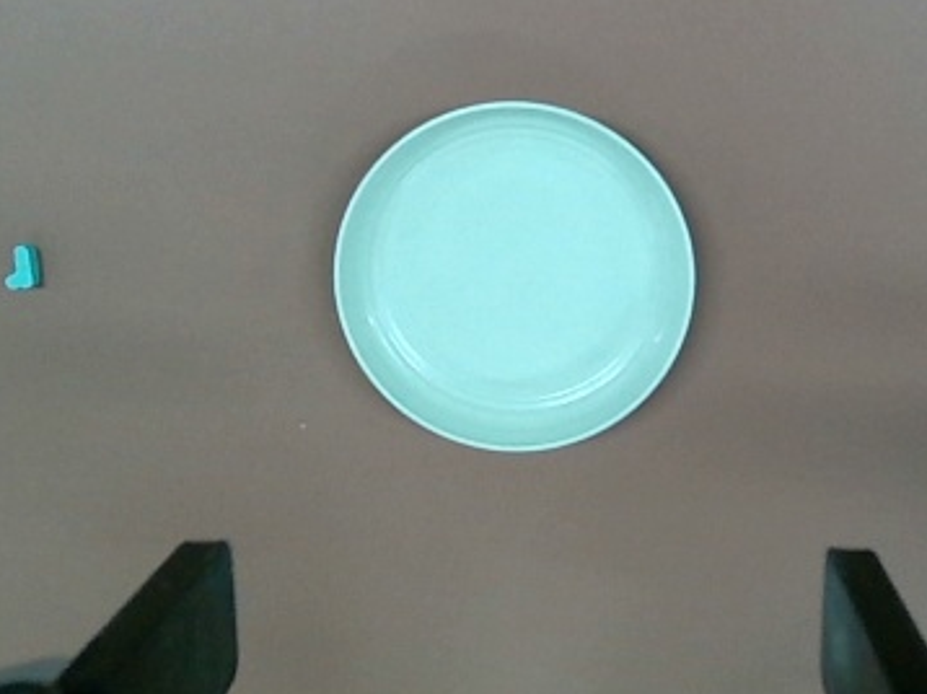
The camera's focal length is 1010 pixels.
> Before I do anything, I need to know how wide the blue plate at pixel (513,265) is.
Approximately 19.8cm.
